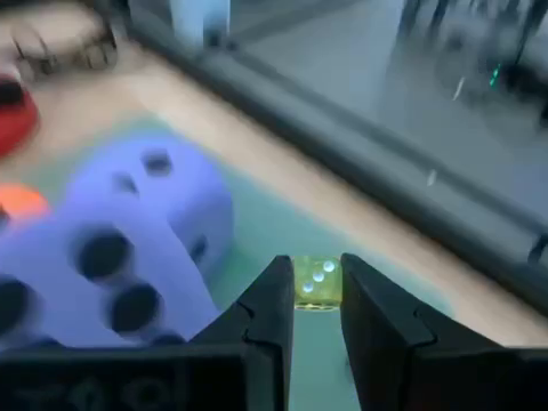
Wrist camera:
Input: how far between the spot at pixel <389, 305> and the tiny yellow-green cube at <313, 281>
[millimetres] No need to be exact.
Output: I'd say 31mm.
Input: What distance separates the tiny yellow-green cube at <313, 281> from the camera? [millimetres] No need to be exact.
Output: The tiny yellow-green cube at <313, 281> sits about 100mm away.
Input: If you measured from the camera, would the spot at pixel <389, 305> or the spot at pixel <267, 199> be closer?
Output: Looks like the spot at pixel <389, 305>.
